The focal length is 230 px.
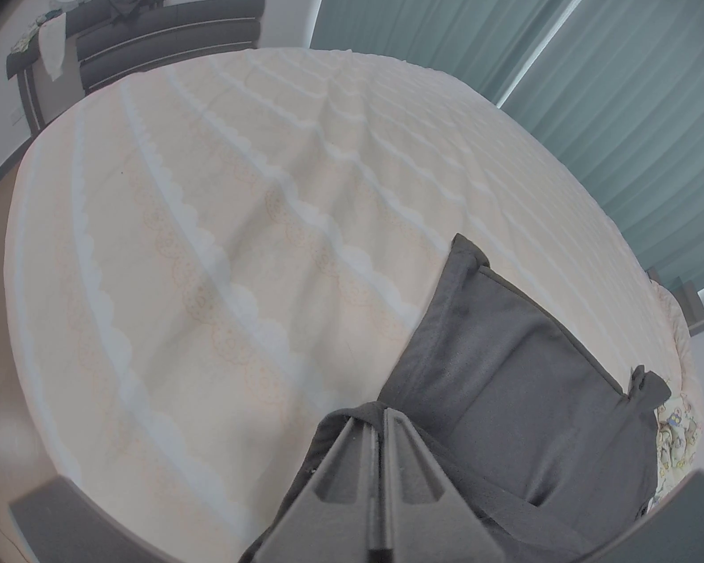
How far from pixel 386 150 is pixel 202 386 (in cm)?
27.4

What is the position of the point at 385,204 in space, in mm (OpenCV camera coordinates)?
(28, -68, 197)

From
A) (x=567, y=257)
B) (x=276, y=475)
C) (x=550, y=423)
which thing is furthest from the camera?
(x=567, y=257)

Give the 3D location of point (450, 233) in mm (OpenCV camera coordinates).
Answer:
(91, -46, 203)

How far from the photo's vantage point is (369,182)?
0.674 ft

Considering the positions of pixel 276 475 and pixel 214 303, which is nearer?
pixel 276 475

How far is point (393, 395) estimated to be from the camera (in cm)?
11.6

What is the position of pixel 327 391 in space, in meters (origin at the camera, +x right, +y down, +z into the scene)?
(-0.014, 0.058, 0.116)

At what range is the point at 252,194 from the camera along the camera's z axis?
16.6cm

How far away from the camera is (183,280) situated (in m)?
0.123

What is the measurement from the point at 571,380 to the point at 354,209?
25.6 cm

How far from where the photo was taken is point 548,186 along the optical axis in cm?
41.6

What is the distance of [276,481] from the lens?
88 mm

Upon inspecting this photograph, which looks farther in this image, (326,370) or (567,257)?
(567,257)

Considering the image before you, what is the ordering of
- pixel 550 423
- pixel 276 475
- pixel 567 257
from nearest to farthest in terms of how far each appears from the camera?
1. pixel 276 475
2. pixel 550 423
3. pixel 567 257

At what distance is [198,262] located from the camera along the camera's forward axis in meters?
0.131

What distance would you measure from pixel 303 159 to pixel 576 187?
99.2 centimetres

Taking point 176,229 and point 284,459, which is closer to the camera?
point 284,459

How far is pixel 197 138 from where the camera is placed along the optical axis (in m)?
0.185

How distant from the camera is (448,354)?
0.134m

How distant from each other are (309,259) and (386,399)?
98mm

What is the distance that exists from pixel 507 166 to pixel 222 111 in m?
0.469

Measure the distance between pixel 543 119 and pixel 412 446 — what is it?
1.595 meters
